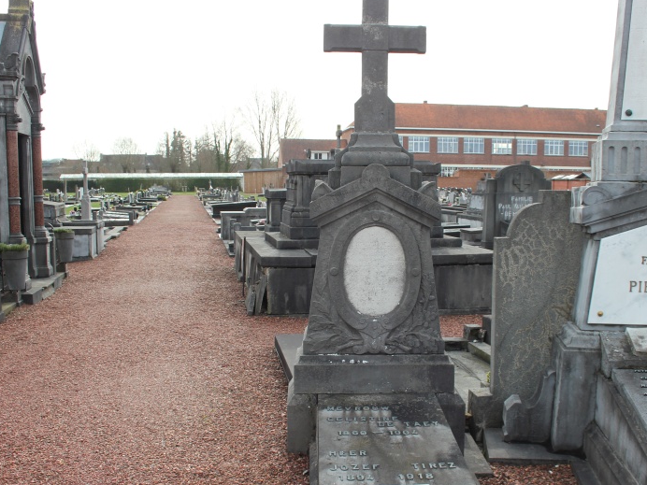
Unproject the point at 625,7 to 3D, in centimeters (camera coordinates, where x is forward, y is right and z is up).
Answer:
(458, 197, 154)

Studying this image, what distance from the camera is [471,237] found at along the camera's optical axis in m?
14.9

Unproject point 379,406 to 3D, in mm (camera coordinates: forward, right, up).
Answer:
(4395, 351, -1030)

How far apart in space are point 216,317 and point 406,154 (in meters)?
3.46

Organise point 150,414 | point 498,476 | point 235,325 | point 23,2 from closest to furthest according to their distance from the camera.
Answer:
point 498,476
point 150,414
point 235,325
point 23,2

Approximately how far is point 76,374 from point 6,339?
2.09 metres

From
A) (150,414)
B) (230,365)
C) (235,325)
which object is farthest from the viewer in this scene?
(235,325)

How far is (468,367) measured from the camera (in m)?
6.29

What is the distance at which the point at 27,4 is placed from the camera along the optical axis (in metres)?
12.1

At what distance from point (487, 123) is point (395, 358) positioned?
195 ft

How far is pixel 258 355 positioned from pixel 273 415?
2.07 m

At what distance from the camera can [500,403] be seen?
4791mm

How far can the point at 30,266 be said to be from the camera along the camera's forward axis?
12.5 metres

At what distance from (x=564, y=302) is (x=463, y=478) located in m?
1.71

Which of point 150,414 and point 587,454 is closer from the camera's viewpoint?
point 587,454

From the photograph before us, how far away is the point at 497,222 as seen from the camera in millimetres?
14171

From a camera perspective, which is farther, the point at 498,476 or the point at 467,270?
the point at 467,270

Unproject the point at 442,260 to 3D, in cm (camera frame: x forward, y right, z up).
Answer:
(984, 168, -25)

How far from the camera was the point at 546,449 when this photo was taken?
4497mm

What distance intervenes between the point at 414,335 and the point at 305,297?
17.6 feet

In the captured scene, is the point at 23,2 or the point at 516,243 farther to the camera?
the point at 23,2

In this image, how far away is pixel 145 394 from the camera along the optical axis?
6161 millimetres

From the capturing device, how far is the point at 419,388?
14.9ft
